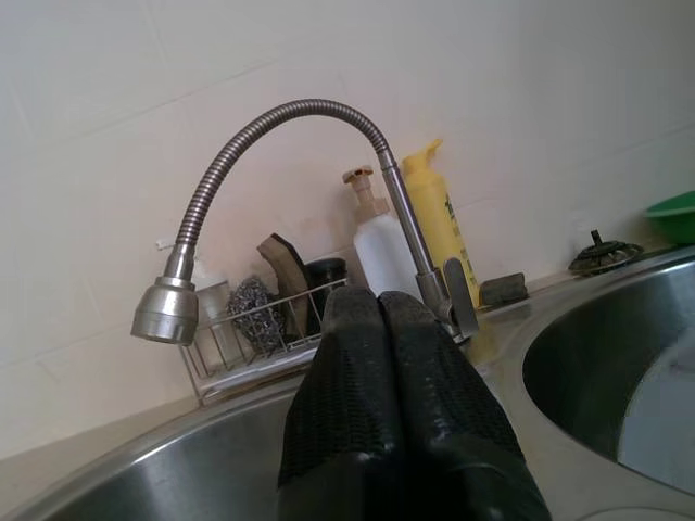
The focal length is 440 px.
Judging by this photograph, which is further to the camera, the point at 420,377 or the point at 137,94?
the point at 137,94

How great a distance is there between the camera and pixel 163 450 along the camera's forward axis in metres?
0.421

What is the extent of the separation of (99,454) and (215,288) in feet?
0.686

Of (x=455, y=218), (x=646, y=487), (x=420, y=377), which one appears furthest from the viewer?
(x=455, y=218)

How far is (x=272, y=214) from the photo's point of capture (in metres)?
0.538

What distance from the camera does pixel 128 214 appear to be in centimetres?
54.4

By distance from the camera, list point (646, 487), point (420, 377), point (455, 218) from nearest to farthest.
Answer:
1. point (420, 377)
2. point (646, 487)
3. point (455, 218)

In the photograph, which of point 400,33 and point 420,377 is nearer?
point 420,377

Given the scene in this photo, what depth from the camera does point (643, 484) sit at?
0.588 feet

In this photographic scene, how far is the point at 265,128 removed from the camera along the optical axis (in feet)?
1.196

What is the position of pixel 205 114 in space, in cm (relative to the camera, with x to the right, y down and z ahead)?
(-17.7, -17.5, 53.4)

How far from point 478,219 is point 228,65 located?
35.2cm

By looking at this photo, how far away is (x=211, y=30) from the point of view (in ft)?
1.729

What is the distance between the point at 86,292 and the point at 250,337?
0.234 m

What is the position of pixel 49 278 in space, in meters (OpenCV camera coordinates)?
(-0.380, 0.024, 0.553)

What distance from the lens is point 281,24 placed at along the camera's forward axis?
0.524m

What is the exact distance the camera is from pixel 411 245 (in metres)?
0.423

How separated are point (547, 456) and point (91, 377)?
1.809 ft

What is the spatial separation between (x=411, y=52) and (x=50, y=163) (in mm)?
458

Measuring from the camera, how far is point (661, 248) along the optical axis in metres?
0.488

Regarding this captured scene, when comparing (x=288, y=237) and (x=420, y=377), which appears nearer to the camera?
(x=420, y=377)

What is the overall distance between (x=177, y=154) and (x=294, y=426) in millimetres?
538

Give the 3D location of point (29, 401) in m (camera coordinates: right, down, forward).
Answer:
(-0.416, 0.183, 0.569)
